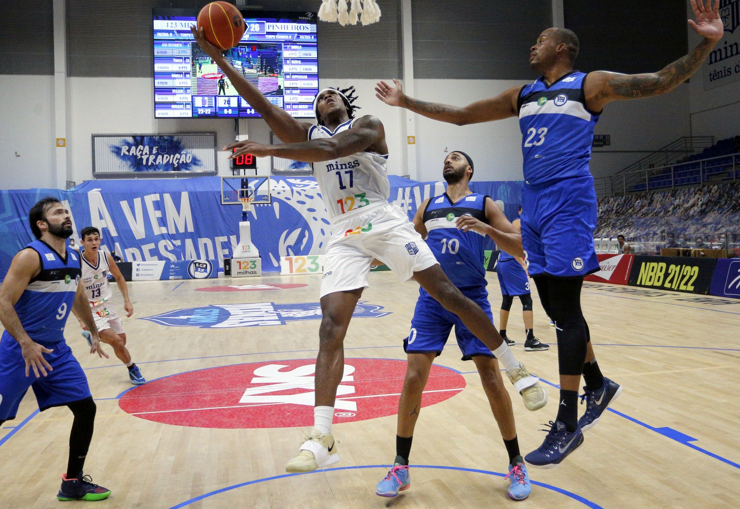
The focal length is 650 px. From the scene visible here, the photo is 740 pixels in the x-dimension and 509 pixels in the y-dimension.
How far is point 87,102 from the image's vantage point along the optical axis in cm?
2238

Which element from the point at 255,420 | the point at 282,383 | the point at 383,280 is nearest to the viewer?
the point at 255,420

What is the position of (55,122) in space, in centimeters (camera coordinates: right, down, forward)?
(-1080, -454, 2220)

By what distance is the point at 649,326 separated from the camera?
9330 millimetres

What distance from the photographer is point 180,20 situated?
861 inches

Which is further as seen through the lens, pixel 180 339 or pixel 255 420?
pixel 180 339

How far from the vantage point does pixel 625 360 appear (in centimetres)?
700

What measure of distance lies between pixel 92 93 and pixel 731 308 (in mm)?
20429

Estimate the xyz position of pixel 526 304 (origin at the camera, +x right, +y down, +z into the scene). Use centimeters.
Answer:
(194, 61, 814)

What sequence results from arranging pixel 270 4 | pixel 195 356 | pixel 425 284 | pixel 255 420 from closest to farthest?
pixel 425 284 < pixel 255 420 < pixel 195 356 < pixel 270 4

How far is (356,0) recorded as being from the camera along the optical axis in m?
14.0

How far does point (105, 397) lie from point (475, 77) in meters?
21.6

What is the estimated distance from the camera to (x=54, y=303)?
3618mm

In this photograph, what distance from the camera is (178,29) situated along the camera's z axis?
860 inches

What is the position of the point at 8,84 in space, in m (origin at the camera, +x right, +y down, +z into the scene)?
(-12.39, -5.82, 22.08)

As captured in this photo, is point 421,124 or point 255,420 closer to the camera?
point 255,420

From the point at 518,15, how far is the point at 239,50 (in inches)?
439

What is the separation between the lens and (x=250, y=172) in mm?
22875

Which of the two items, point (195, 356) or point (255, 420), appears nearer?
point (255, 420)

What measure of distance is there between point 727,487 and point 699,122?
87.3ft

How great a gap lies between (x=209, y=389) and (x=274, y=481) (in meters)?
2.51

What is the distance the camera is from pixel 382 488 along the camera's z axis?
3.41 meters

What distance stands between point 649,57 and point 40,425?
88.7ft
